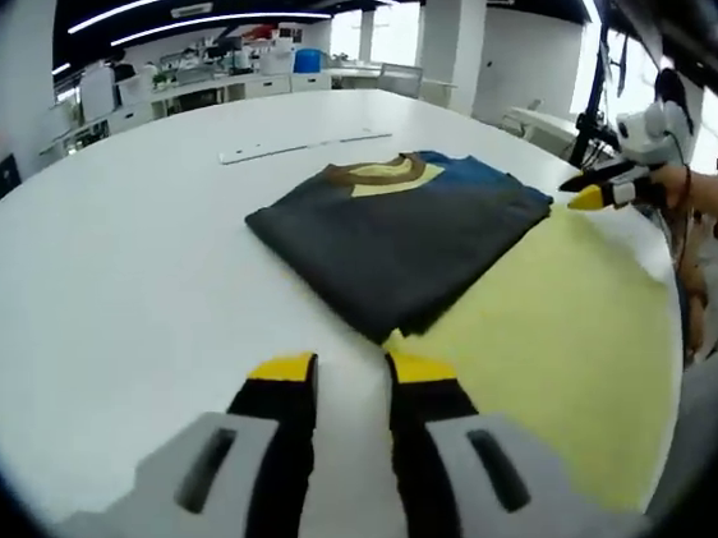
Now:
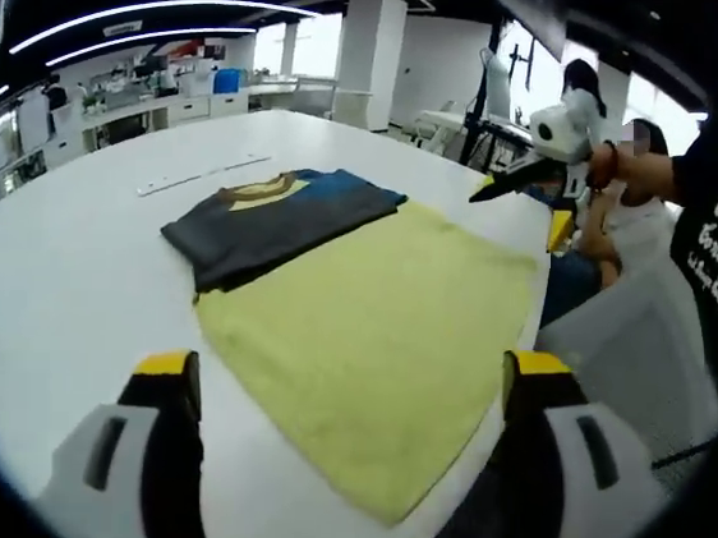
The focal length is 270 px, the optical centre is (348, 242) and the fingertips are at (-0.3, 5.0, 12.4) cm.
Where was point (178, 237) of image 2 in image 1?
[276, 226]
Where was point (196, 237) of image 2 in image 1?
[303, 228]
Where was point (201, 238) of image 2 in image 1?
[311, 230]
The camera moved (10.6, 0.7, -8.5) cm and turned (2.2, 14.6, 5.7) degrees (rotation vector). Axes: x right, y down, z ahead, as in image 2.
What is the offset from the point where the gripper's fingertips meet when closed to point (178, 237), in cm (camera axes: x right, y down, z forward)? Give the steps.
Match in image 1: (276, 226)
Lens distortion: too large to triangulate
Depth ≈ 28.3 cm
Right of the camera ≈ -20.8 cm
Down from the camera ≈ -0.7 cm
Offset = (right, down, depth) - fingertips = (-20.8, -0.7, 28.3) - (-0.3, 5.0, 12.4) = (-20.5, -5.7, 15.9) cm
Would closing now pinch that exact spot? no
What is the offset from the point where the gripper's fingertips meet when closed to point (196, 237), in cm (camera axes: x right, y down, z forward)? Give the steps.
Match in image 1: (303, 228)
Lens distortion: too large to triangulate
Depth ≈ 28.8 cm
Right of the camera ≈ -18.3 cm
Down from the camera ≈ -0.7 cm
Offset = (right, down, depth) - fingertips = (-18.3, -0.7, 28.8) - (-0.3, 5.0, 12.4) = (-18.0, -5.7, 16.4) cm
Would closing now pinch that exact spot? no
